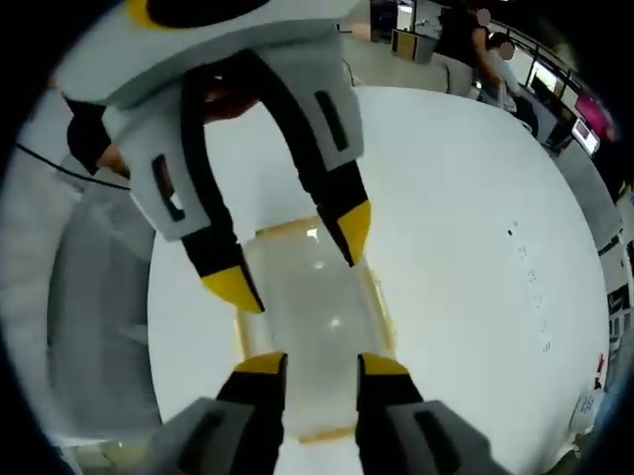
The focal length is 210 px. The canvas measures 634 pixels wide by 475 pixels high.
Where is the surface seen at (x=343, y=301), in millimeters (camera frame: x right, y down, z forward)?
(26, 52, 219)

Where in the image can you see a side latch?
(242, 336)

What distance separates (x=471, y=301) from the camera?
0.659 feet

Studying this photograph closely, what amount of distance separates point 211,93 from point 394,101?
495 mm

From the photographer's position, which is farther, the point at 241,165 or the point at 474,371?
the point at 241,165

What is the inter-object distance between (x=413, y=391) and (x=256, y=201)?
28.6 cm

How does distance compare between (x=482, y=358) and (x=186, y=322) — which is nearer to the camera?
(x=482, y=358)

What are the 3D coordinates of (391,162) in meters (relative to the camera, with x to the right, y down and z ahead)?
(0.115, -0.144, 0.293)

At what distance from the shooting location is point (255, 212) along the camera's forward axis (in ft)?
0.904

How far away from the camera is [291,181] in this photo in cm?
29.1

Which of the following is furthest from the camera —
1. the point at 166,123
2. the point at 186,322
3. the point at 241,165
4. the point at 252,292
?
the point at 241,165

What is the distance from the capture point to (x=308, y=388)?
0.185 m

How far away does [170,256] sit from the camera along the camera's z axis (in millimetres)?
264

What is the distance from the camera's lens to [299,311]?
0.719 feet

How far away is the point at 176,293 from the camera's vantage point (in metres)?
0.240

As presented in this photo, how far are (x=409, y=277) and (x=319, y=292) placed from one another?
104 mm

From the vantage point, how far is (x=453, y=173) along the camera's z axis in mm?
279

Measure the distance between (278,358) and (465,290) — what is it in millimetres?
229
